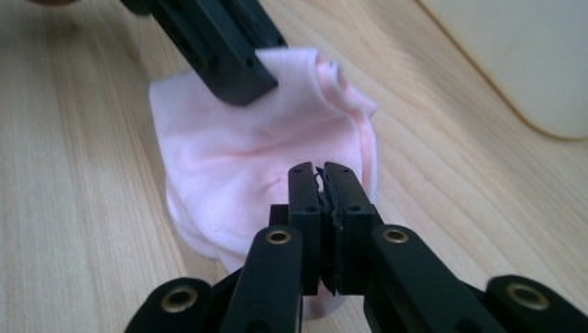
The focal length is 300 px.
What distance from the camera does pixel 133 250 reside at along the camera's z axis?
0.395 ft

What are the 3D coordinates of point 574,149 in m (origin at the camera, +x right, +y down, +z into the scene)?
(0.156, -0.010, 0.166)

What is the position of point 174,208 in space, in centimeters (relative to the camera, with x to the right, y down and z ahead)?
(-5.0, 1.8, 12.5)

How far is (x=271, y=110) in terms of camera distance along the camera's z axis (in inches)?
3.87

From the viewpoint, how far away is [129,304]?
11.1 centimetres

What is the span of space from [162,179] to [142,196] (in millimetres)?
11

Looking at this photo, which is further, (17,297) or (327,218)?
(17,297)

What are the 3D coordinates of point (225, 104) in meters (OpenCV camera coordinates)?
(-0.023, -0.021, 0.101)

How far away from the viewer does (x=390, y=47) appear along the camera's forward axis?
0.197 metres

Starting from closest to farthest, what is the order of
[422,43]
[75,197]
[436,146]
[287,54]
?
1. [287,54]
2. [75,197]
3. [436,146]
4. [422,43]

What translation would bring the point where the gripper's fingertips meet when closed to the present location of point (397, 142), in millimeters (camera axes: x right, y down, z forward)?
(46, -19, 47)

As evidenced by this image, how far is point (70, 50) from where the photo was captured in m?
0.172

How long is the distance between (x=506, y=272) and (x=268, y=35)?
5.42 inches

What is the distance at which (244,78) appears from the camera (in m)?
0.092

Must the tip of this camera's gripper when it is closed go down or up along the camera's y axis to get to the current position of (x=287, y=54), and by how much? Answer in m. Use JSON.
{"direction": "up", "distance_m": 0.040}

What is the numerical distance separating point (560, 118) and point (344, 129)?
135mm

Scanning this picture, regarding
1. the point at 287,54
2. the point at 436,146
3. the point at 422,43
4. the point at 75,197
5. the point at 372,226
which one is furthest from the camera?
the point at 422,43

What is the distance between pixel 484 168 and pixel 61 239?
197 mm

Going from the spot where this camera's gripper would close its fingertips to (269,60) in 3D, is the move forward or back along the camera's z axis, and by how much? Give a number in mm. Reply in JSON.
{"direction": "back", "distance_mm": 21}

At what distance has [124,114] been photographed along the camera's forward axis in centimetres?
15.3

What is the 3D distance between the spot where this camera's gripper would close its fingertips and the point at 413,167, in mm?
66

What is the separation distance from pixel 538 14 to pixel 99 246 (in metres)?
0.226

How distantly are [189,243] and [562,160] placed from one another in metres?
0.195

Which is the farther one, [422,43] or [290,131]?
[422,43]

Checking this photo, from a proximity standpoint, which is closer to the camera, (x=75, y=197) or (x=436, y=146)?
(x=75, y=197)

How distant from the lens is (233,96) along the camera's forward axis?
9.3cm

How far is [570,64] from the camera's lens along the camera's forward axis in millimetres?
141
